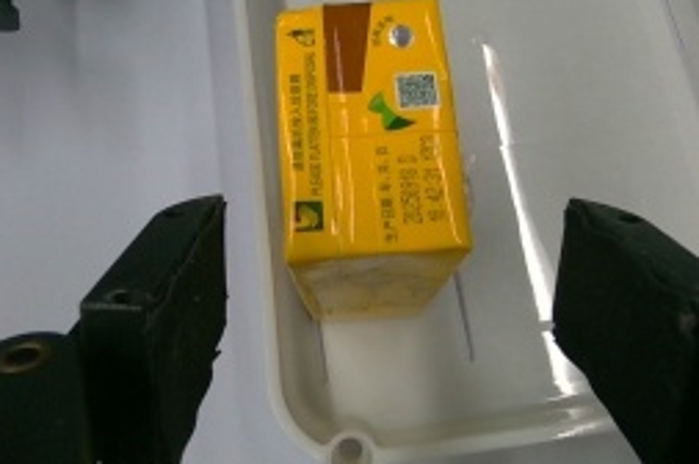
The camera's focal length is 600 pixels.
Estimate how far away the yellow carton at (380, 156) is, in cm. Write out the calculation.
Physical span: about 3.9 cm
Edge pixels: (280, 166), (456, 150)
Span in the image = sqrt((456 - 280)^2 + (166 - 150)^2) = 177 px
Distance from the camera = focal length * physical span / span in the image = 600 * 3.9 / 177 = 13.2 cm
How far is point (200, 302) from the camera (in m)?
0.084
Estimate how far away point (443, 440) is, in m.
0.184
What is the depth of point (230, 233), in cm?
24.2
